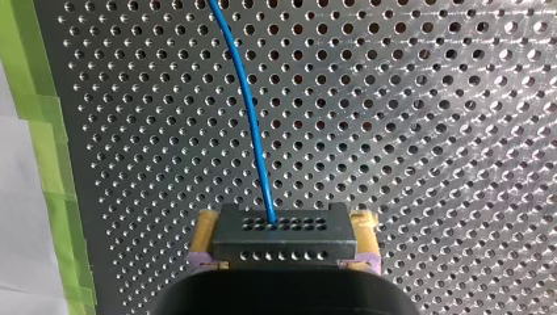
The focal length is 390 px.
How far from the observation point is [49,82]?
0.38 meters

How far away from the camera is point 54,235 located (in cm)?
45.5

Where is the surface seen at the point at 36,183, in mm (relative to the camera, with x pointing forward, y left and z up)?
(430, 264, -16)

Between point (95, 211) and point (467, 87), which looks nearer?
point (467, 87)

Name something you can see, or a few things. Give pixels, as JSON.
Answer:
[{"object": "black connector", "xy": [283, 230]}, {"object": "cable", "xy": [246, 97]}]

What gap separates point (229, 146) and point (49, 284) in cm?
31.2

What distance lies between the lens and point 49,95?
38.3 centimetres

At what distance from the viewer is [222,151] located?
377 mm

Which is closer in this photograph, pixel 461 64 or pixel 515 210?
pixel 461 64

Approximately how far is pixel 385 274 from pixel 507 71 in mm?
215

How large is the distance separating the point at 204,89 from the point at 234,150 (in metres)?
0.06

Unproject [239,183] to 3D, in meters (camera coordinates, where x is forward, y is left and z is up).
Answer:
(0.390, 0.040, -0.014)

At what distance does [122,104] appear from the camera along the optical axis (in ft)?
1.23

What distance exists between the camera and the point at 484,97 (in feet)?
1.04

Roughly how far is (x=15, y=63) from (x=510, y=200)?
0.47m

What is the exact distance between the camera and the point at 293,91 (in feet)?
1.12

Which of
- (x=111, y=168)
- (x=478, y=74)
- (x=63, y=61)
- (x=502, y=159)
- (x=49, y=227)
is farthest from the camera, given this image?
(x=49, y=227)

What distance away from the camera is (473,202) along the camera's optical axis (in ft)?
1.16
